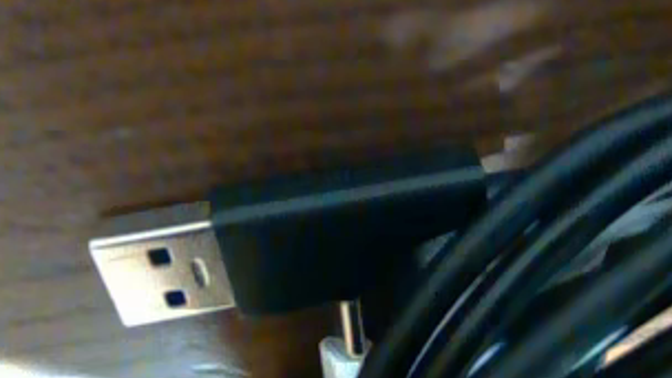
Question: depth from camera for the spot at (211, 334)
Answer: Approximately 8.6 cm.

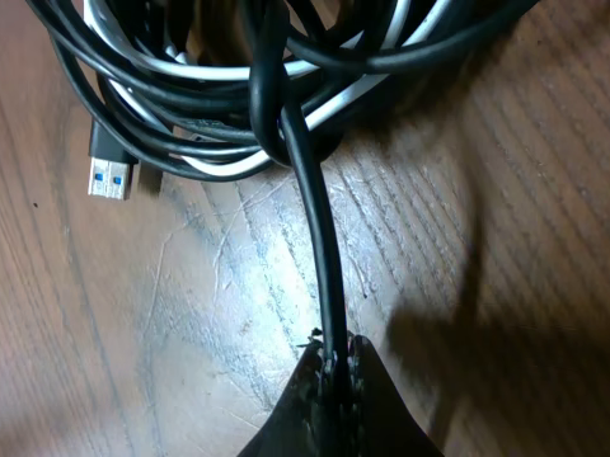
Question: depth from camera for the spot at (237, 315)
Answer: Approximately 13.2 cm.

